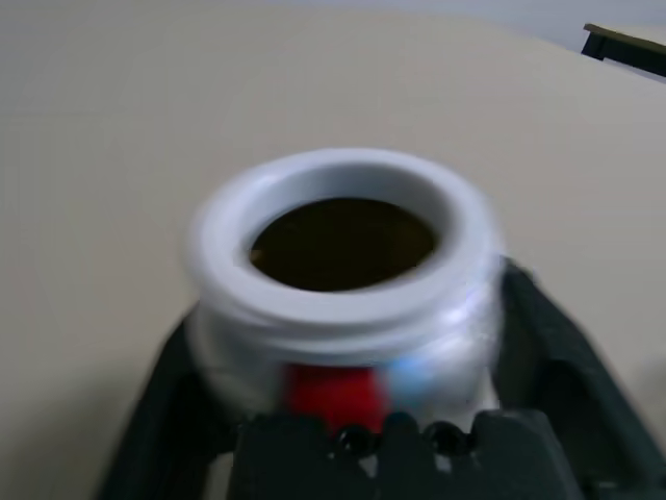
measured depth of the point at [167, 416] - 7.3 centimeters.
camera depth of the point at [339, 359] - 6.8 centimeters.
farther target (the point at [327, 189], the point at [295, 349]) - The point at [327, 189].
the point at [577, 372] camera range - 7.4 centimeters.
